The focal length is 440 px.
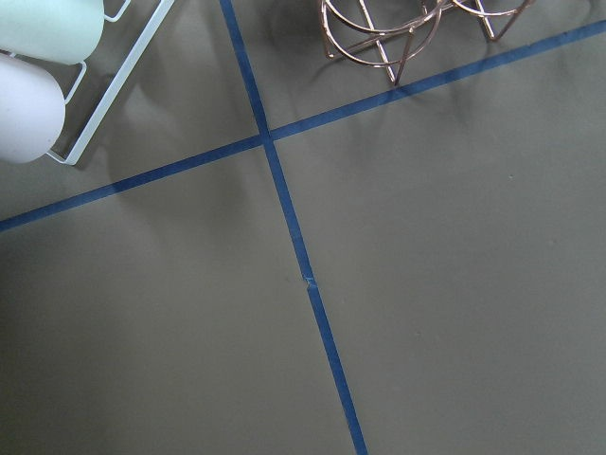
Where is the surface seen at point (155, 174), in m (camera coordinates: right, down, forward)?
(-0.136, -0.051, 0.405)

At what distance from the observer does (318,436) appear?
1.292 feet

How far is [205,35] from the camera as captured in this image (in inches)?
15.59

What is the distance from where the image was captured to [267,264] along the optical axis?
395mm

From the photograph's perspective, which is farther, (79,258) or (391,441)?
(79,258)

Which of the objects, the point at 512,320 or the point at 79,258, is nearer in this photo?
the point at 512,320

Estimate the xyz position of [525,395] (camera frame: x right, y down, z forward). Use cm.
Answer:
(18.9, 14.0, 37.3)

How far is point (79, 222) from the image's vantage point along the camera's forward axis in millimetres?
414

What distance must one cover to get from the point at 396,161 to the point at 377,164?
0.053ft

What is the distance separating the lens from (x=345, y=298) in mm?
388

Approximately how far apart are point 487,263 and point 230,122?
255mm

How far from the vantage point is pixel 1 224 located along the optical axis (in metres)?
0.423

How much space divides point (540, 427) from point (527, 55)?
313mm

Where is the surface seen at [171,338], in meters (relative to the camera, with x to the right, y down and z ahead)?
(-0.122, 0.100, 0.407)

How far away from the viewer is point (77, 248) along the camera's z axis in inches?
16.35

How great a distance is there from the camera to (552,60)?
36.3cm

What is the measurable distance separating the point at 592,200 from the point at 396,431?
25.6 cm

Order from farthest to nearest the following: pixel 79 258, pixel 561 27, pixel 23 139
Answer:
pixel 79 258
pixel 561 27
pixel 23 139

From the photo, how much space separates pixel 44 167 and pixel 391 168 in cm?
32.4

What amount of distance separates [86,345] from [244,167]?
0.226m

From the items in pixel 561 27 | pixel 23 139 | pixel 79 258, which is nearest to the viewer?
pixel 23 139

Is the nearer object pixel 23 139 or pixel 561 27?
pixel 23 139

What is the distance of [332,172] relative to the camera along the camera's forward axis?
0.386 metres
